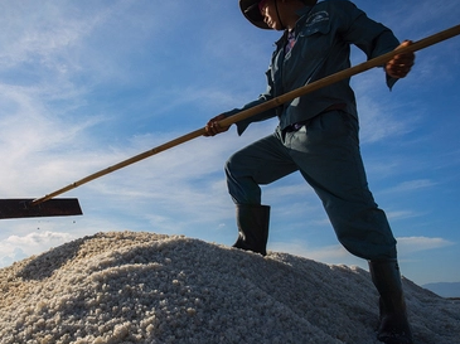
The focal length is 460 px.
The breadth of the man's work trousers seen at (324, 174) is about 0.50 meters.
